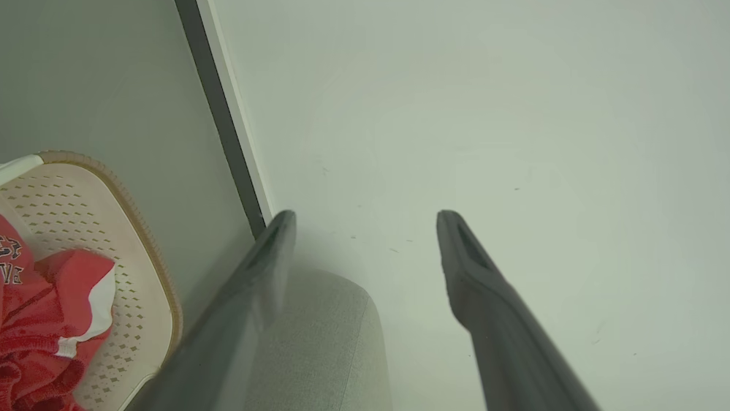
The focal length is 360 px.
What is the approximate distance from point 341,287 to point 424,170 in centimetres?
35.1

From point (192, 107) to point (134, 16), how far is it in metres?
0.172

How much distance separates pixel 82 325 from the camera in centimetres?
38.3

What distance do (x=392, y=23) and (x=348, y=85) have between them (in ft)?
0.391

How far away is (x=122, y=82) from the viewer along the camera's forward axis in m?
0.520

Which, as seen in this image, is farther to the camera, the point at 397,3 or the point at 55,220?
the point at 397,3

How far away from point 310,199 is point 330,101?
8.36 inches

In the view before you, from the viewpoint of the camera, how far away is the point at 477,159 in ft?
2.126

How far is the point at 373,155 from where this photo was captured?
670 mm

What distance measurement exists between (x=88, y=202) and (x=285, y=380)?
398mm

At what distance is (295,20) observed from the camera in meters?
0.563

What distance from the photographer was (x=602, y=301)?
783 mm

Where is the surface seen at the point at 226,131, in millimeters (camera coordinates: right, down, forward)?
(-264, -143, 674)

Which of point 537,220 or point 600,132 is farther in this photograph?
point 537,220

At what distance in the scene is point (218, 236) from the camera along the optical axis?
0.763 metres

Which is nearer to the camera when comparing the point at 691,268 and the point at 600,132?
the point at 600,132

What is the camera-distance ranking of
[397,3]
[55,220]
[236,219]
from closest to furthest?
1. [55,220]
2. [397,3]
3. [236,219]

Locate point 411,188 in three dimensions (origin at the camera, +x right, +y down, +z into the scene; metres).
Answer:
(0.094, -0.034, 0.697)

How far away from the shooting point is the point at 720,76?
20.33 inches

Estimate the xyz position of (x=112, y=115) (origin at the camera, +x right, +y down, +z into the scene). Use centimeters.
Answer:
(-36.9, -13.1, 50.6)

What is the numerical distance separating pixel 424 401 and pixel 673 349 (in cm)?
67.9

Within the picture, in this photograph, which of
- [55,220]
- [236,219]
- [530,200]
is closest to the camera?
[55,220]

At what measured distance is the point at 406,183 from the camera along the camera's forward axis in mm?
693
